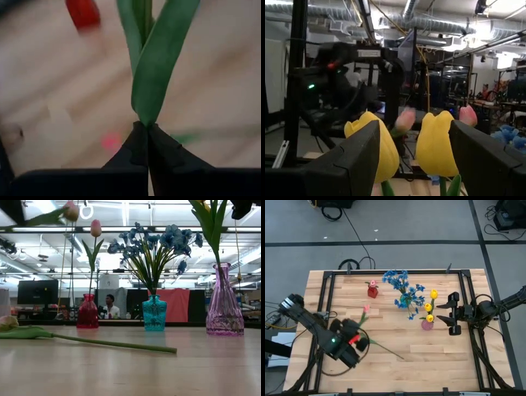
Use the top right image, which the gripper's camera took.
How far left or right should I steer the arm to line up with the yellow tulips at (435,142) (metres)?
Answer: 0.016 m to the right.
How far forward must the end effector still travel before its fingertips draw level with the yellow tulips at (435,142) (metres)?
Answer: ~0.019 m.
